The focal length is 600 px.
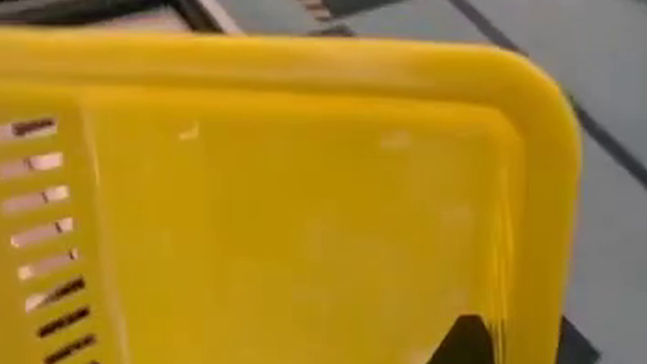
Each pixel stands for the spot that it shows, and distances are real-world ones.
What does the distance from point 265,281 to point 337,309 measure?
1.9cm

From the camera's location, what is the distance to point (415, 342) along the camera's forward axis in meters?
0.139

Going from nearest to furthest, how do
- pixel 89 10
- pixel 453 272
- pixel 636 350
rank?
pixel 453 272
pixel 89 10
pixel 636 350

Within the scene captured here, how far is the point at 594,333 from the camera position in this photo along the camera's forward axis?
146.0 cm

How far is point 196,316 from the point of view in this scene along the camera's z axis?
150 millimetres

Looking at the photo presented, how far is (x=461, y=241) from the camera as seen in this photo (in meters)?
0.130

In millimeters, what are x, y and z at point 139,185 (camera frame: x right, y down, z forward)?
(-41, 1, 144)

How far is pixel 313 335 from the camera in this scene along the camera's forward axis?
0.475ft

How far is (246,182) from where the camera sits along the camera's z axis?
0.142 m

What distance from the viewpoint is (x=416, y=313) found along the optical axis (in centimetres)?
13.6

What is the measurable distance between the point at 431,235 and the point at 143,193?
6.6 centimetres

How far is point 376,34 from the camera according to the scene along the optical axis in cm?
211.7

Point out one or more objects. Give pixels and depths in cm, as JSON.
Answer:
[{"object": "yellow wall", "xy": [281, 311], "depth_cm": 14.6}]

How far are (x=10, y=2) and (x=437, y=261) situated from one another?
643 millimetres

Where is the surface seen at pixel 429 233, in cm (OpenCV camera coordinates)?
(2.4, 1.2, 13.2)

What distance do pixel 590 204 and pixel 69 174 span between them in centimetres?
182.6

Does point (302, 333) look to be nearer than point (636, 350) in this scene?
Yes

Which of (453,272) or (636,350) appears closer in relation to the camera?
(453,272)
